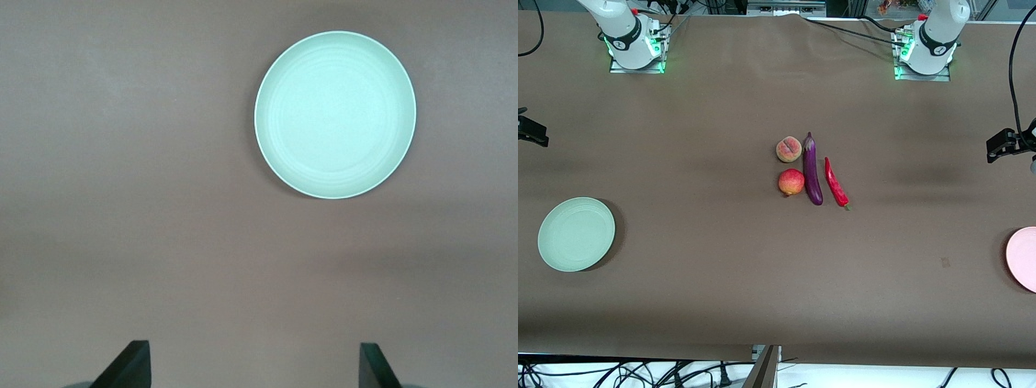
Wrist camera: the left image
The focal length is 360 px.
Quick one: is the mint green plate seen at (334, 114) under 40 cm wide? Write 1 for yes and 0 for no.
1

